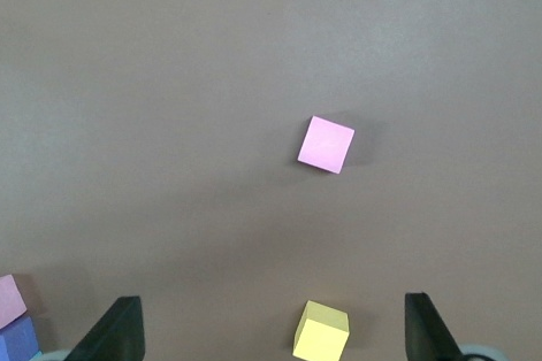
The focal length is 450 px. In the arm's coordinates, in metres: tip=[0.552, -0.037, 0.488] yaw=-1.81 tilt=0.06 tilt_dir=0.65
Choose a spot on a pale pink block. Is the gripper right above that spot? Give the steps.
Pale pink block: pixel (328, 138)
Where the gripper would land: (309, 159)
Gap right in the picture ≈ 0.025 m
Gap up in the picture ≈ 0.028 m
Picture right, in the arm's axes = (cos(yaw), sin(yaw)) = (cos(-1.81), sin(-1.81)) = (-0.237, -0.972)
Picture up, in the arm's axes = (-sin(yaw), cos(yaw)) = (0.972, -0.237)
Move = gap right * picture right + gap up * picture up = 0.025 * (-0.237, -0.972) + 0.028 * (0.972, -0.237) = (0.021, -0.031) m
Goal = tip + move = (0.552, -0.037) + (0.021, -0.031) = (0.573, -0.068) m
Length of the move = sqrt(0.021^2 + (-0.031)^2) = 0.037 m
Lined up (within 0.02 m)? 0.037 >= 0.02, so no
